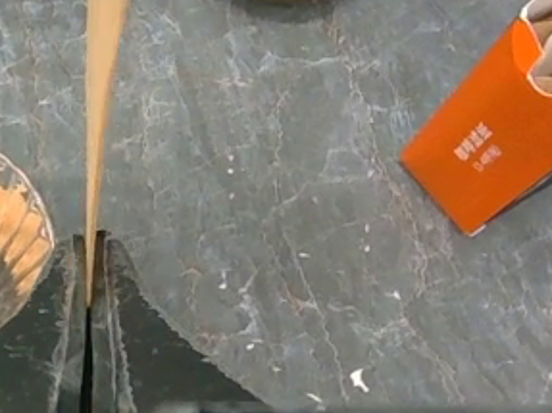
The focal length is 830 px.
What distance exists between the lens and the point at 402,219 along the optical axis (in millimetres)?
442

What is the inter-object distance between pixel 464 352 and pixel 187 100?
0.184m

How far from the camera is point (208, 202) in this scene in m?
0.425

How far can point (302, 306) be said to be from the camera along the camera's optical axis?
1.365 ft

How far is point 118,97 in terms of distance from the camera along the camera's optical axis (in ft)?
1.427

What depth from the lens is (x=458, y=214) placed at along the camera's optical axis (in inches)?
17.04

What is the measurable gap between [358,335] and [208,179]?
10.5 centimetres

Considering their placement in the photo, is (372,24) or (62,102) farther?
(372,24)

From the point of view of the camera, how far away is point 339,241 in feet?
1.416

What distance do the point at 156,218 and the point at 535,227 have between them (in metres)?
0.191

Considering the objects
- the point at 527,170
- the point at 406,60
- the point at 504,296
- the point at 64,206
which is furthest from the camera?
the point at 406,60

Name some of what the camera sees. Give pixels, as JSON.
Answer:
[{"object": "filter", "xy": [106, 6]}]

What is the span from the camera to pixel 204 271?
0.412m

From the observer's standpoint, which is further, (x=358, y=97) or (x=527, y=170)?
(x=358, y=97)

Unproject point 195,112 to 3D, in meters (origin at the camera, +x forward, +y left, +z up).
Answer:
(0.440, 0.043, 0.050)

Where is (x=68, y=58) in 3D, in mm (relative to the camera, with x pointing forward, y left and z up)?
(437, 112, 80)

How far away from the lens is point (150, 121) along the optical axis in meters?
0.433

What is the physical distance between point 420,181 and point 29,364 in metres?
0.373
